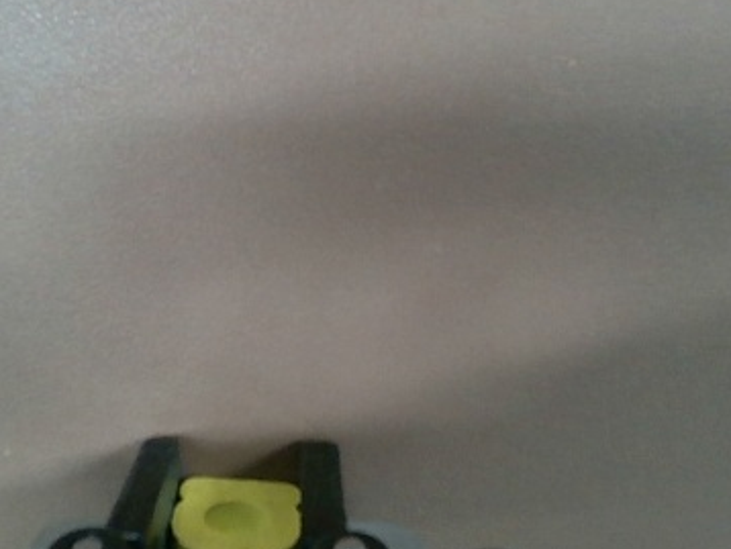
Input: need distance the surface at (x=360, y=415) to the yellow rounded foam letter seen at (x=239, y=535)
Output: 33 millimeters
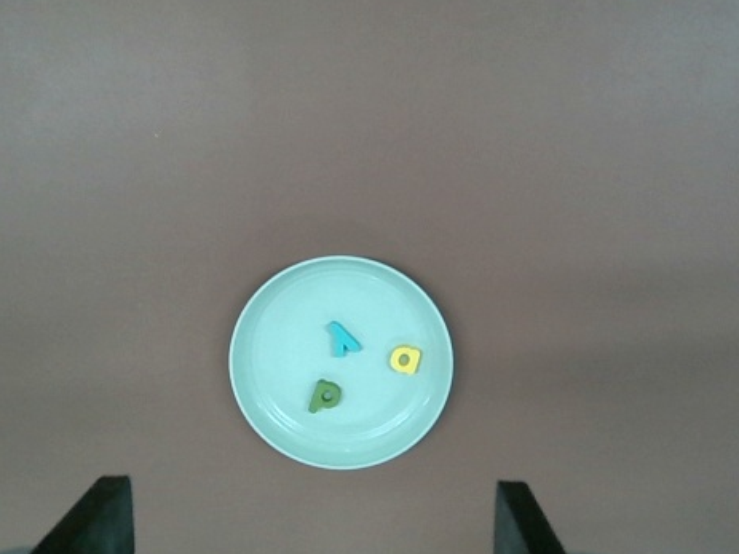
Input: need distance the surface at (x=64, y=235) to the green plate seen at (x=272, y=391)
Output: 236 millimeters
